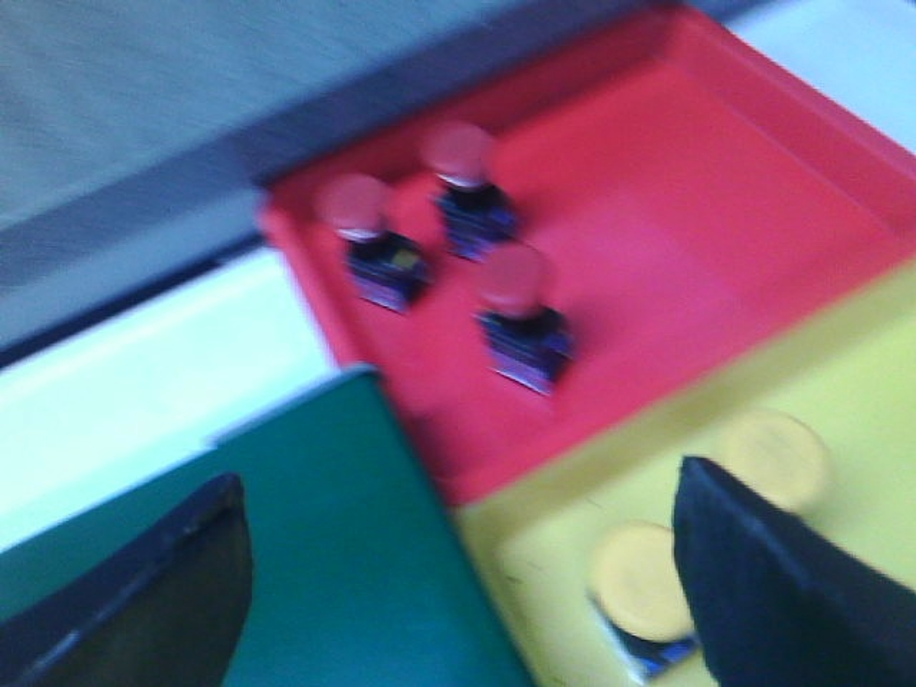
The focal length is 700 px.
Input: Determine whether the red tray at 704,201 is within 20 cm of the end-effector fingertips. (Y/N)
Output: N
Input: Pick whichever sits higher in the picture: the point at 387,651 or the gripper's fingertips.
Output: the gripper's fingertips
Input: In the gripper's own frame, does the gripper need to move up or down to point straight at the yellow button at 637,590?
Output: down
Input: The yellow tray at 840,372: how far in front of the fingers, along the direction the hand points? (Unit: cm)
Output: 22.8 cm
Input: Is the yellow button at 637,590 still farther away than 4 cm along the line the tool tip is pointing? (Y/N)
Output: Y
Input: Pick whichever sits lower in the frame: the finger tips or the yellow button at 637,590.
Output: the yellow button at 637,590
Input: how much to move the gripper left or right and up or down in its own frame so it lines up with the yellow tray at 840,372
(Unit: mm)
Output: right by 189 mm; down by 75 mm
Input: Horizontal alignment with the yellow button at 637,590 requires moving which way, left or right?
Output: right
